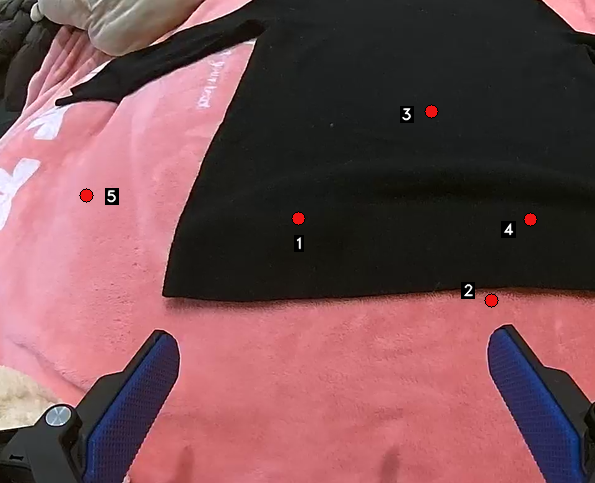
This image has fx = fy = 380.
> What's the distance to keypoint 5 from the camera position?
Around 0.325 metres.
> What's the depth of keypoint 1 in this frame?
Looks like 0.228 metres.
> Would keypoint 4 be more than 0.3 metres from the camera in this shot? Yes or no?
No.
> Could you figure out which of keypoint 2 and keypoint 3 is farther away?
I'd go with keypoint 3.
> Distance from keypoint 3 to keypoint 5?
~0.313 metres
